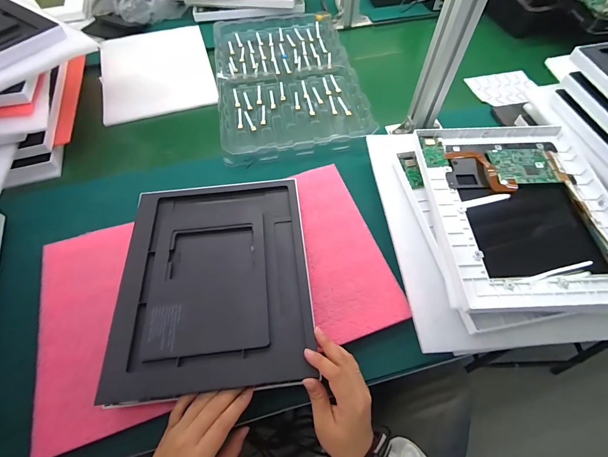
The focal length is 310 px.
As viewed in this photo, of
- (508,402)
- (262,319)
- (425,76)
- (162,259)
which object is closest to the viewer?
(262,319)

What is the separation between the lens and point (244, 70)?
0.749 m

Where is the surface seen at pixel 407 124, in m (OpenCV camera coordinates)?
(0.204, -0.204, 0.619)

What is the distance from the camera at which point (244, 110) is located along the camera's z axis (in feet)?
2.218

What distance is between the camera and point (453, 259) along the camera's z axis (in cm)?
40.5

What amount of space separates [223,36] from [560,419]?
172.3 centimetres

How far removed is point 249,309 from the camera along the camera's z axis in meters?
0.400

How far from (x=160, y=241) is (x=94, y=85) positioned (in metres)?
0.503

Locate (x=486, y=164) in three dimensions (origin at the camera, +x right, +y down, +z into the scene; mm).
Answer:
(287, -101, 494)

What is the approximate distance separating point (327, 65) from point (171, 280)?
1.989ft

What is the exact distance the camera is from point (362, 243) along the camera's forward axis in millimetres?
490

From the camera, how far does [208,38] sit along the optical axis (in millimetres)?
804

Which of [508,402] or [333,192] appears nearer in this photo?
[333,192]

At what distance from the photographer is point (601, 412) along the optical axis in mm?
1073

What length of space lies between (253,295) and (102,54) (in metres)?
0.755

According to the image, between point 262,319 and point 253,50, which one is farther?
point 253,50

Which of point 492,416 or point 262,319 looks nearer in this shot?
point 262,319

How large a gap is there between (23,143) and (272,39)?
0.595m

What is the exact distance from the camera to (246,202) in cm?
50.8

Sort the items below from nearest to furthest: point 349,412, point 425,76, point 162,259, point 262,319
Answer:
point 349,412
point 262,319
point 162,259
point 425,76

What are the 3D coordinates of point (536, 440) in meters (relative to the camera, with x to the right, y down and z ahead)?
(0.924, 0.842, 1.248)

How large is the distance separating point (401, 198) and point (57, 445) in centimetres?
54.9

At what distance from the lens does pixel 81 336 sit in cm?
41.7
